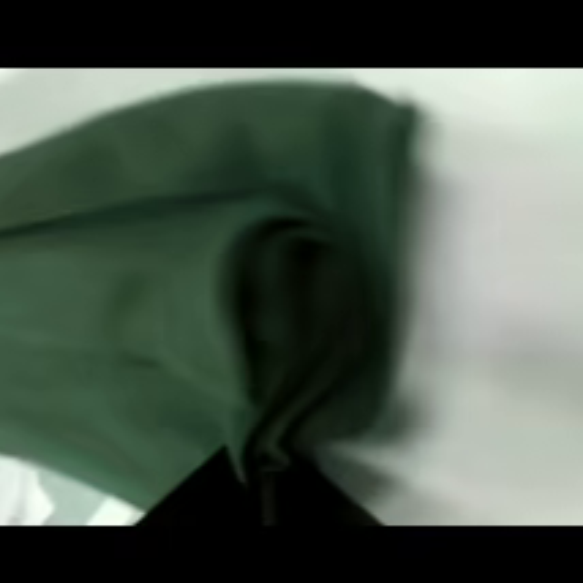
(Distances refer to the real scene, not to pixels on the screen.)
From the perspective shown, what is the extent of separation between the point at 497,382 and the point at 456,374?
0.011 m

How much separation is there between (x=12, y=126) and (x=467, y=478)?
20.7cm

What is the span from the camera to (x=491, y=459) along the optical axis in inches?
7.12

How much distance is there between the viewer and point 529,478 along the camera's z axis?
176 millimetres

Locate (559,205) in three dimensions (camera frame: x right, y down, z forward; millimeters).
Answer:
(57, -18, 139)

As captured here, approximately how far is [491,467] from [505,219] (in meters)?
0.076

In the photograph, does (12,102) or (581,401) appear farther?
(12,102)

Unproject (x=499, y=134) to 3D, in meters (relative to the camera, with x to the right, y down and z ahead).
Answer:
(0.044, -0.033, 0.140)

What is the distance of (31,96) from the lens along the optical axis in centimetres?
22.5

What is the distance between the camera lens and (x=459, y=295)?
0.535 ft

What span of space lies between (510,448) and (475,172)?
0.078 metres

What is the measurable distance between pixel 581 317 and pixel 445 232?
0.036 m

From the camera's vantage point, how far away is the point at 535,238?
0.146 meters

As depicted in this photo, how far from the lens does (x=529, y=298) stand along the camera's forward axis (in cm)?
15.3

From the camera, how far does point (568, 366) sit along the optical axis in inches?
6.13

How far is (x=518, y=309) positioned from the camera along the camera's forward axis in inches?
6.15

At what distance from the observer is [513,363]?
0.535 feet

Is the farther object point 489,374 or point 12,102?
point 12,102

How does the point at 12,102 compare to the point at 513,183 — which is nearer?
the point at 513,183

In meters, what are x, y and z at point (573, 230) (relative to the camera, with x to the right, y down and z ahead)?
(0.060, -0.013, 0.140)
